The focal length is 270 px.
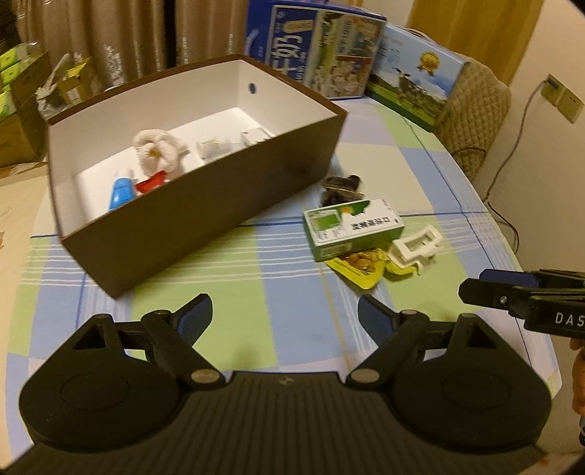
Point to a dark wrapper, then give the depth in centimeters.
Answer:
(339, 188), 34.4 centimeters

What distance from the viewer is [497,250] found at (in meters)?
0.383

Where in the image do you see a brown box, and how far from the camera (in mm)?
[205,219], 278 mm

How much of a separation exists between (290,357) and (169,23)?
1.597 m

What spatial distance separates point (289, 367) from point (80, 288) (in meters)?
0.257

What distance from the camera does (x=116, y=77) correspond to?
1.230 metres

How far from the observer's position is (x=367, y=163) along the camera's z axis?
453 mm

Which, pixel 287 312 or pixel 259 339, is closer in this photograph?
pixel 259 339

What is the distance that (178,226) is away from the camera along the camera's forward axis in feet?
0.833

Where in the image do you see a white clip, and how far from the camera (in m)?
[417, 246], 0.333 m

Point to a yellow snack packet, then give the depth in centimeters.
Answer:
[360, 264], 30.2 centimeters

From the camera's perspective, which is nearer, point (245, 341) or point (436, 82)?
point (245, 341)

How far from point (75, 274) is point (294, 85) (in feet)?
1.287

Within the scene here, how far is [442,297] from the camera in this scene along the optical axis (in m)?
0.314

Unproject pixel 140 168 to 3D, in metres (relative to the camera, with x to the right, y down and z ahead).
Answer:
(-0.224, -0.098, 0.370)

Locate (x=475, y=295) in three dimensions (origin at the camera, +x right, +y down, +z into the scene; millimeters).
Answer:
(136, 46, 158)

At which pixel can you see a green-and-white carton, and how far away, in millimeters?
[350, 228], 312 millimeters

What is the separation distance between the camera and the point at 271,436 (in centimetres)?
4.2

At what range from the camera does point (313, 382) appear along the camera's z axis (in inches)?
2.31

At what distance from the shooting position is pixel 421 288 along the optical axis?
319mm

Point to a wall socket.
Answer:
[561, 97]

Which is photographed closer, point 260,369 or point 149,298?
point 260,369

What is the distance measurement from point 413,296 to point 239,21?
1489 mm
